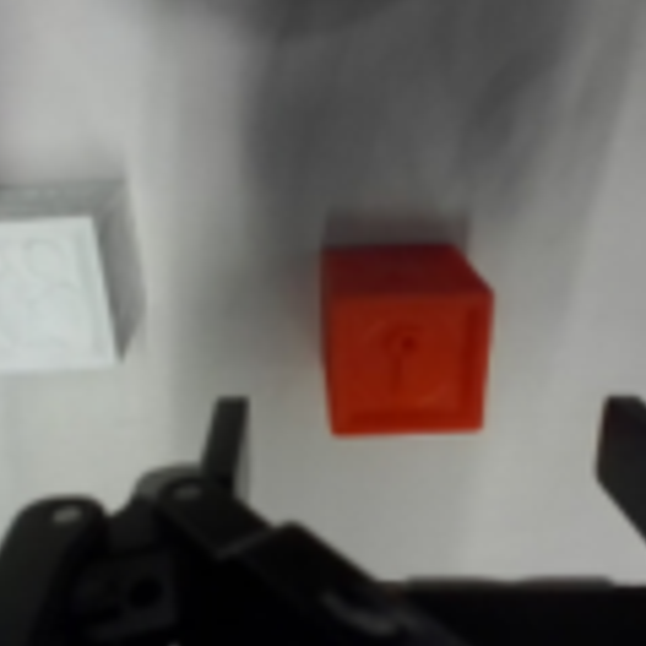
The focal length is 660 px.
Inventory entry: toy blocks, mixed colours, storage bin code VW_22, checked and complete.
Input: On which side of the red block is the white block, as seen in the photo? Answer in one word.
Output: Left
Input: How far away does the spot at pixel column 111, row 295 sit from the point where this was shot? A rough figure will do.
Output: 231 millimeters
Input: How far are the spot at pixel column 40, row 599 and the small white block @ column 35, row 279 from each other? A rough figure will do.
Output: 161 millimeters
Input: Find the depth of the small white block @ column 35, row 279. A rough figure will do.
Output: 222 millimeters
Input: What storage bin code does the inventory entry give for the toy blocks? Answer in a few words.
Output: VW_22
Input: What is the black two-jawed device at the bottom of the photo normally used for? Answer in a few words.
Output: Gripping and picking up objects
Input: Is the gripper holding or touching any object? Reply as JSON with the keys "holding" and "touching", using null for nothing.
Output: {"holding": null, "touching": null}
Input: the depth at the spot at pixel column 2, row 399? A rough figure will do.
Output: 291 millimeters
